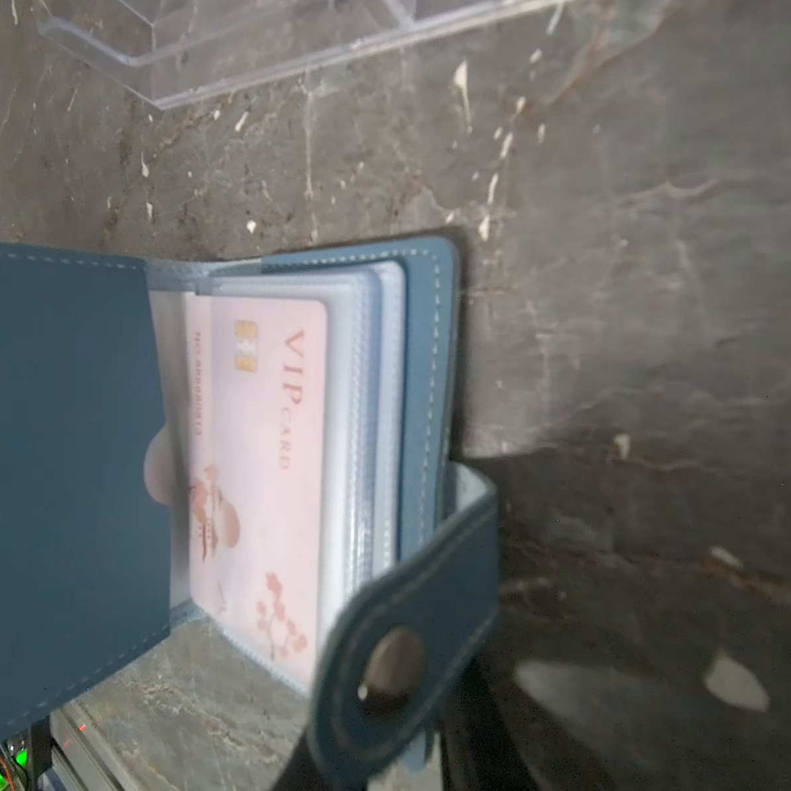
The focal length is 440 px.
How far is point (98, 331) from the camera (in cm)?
11.0
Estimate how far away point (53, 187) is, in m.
0.193
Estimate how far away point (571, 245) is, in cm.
7.5
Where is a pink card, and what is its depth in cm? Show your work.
Location: (256, 341)
Edges: (256, 298), (256, 653)
Size in the image = 653 − 298 = 355 px
Actual size ≈ 8.9 cm
Distance = focal length × actual size ÷ size in the image = 440 × 8.9 ÷ 355 = 11.0 cm
